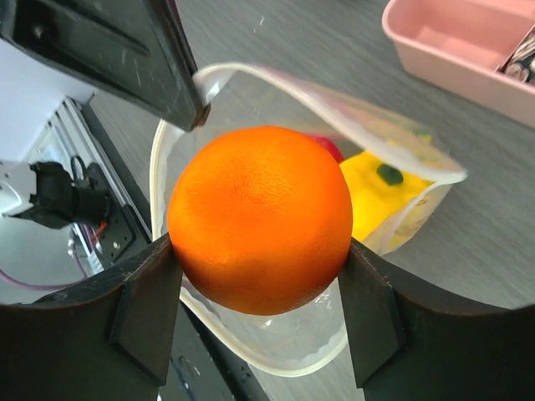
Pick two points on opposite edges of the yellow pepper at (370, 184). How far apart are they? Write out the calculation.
True size ≈ 5.5 cm
Edge pixels: (349, 158), (394, 213)
Size in pixels = √((394 − 349)² + (213 − 158)²) = 71 px
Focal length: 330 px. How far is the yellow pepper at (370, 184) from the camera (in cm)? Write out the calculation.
Depth = focal length × true size ÷ size in pixels = 330 × 5.5 ÷ 71 = 25.6 cm
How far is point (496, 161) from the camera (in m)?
0.320
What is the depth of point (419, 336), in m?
0.065
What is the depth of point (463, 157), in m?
0.334
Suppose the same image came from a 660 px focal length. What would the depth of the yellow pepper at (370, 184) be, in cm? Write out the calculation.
Depth = focal length × true size ÷ size in pixels = 660 × 5.5 ÷ 71 = 51.1 cm
